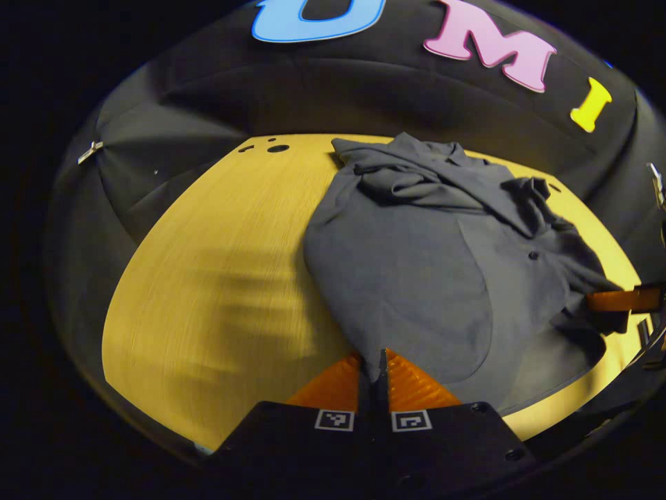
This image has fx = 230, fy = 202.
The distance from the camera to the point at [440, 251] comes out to twenty-four centimetres.
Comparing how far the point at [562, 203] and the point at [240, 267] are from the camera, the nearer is the point at [240, 267].
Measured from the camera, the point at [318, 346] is seventeen centimetres away.
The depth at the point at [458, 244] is twenty-four centimetres.
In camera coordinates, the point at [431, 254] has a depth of twenty-four centimetres.
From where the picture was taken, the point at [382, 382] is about nine centimetres away.
